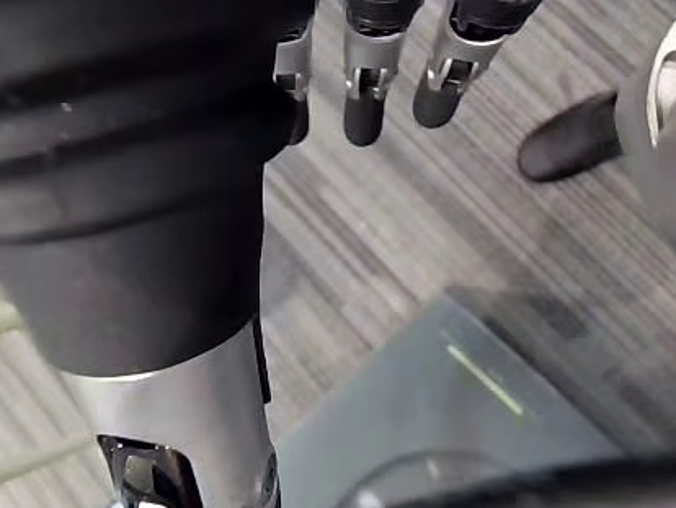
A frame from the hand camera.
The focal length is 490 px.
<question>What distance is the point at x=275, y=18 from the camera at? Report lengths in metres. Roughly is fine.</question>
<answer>0.06 metres</answer>
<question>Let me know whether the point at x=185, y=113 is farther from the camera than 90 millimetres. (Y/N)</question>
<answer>N</answer>
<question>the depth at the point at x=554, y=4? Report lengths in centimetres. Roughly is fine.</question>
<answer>58 centimetres</answer>
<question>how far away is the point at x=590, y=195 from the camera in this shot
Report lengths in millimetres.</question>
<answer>588 millimetres</answer>
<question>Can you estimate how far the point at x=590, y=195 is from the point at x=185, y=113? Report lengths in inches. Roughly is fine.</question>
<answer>24 inches</answer>
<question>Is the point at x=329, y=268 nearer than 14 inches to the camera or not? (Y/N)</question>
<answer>N</answer>
